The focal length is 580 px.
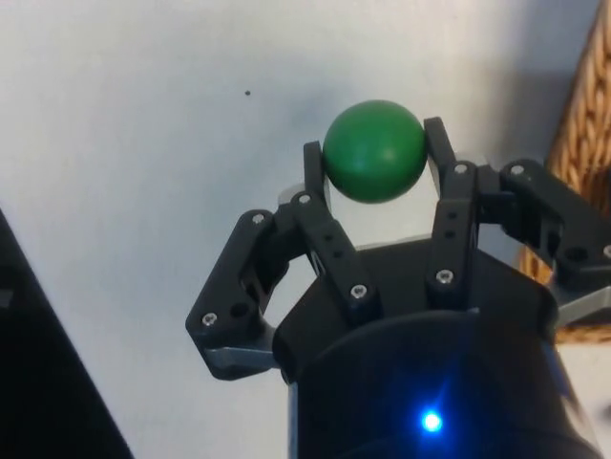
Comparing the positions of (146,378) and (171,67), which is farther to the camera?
(146,378)

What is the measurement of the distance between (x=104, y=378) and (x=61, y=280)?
0.114 meters

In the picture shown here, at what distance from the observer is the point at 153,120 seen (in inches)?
12.83

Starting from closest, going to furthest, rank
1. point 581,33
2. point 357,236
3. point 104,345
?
point 581,33 → point 357,236 → point 104,345

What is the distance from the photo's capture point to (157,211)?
0.369 metres

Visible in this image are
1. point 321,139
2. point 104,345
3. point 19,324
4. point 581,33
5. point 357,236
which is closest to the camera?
point 581,33

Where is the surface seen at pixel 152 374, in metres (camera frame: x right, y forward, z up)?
(-0.128, 0.481, -0.111)

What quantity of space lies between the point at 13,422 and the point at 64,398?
0.118 meters

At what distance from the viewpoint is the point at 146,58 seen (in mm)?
303

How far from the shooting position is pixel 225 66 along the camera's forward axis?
0.303 meters

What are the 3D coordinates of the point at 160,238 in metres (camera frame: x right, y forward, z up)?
(-0.097, 0.383, 0.001)

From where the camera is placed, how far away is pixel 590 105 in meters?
0.239

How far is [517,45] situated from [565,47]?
2.4 centimetres

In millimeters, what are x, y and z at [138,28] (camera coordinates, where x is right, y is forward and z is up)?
(-84, 293, 106)

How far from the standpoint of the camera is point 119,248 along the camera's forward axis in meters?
0.390

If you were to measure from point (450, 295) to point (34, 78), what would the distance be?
0.897 feet

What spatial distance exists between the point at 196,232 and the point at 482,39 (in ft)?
0.674

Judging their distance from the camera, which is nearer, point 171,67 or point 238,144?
point 171,67

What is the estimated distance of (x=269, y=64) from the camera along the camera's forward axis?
0.302 meters

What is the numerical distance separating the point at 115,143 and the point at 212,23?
9.5 centimetres

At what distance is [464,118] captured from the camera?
31.7 cm

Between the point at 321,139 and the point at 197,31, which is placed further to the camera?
the point at 321,139

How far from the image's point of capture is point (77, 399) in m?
1.404
